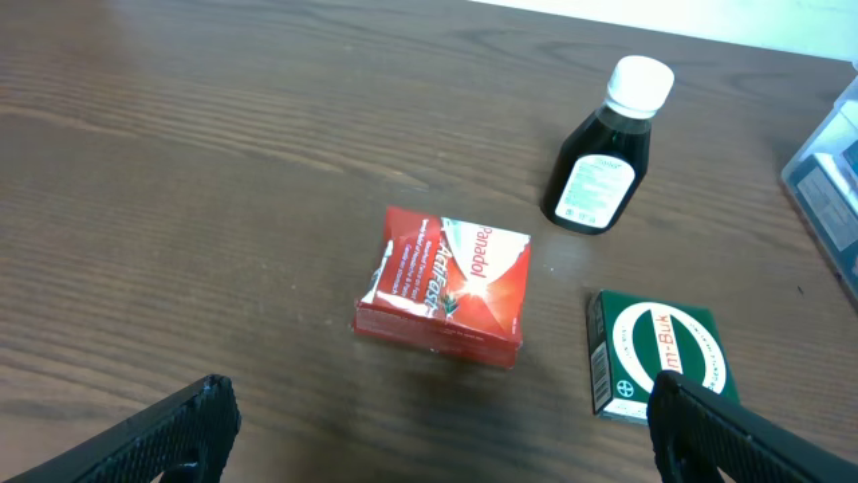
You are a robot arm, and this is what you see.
Q1. pos of the barcode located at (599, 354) relative to cam, x forward, y left, z up, in meters
A1. [0.224, -0.086, -0.058]

